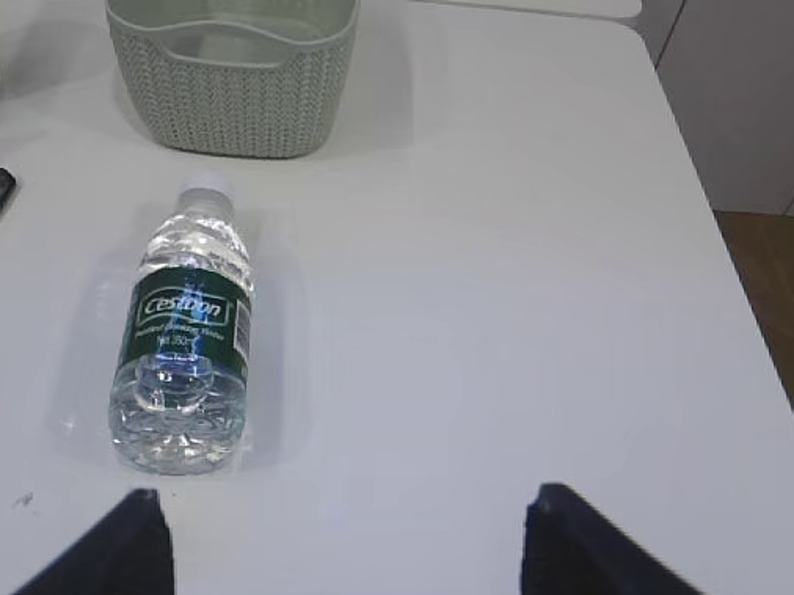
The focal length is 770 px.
Q1. What would you say the width of the bottle is (mm)? Leave out the unit.
A1. 57

